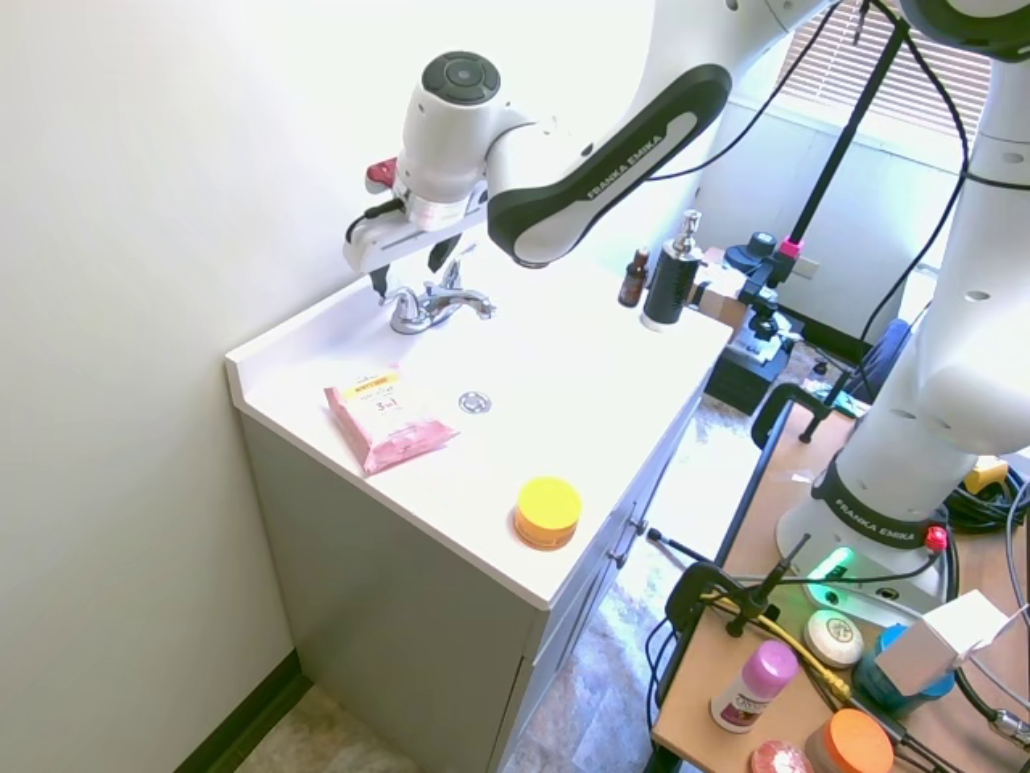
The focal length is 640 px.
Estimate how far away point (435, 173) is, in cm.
63.8
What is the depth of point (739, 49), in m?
0.51
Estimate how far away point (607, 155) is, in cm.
54.9
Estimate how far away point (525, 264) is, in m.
0.65
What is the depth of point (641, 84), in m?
0.53
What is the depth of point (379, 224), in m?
0.70
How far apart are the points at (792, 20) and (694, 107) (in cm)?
9.1
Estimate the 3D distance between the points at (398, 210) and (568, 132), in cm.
20.2
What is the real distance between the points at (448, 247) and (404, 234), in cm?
12.1
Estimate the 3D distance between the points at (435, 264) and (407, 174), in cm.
22.8
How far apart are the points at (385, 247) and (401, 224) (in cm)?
3.7
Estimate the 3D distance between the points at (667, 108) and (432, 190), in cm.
25.8
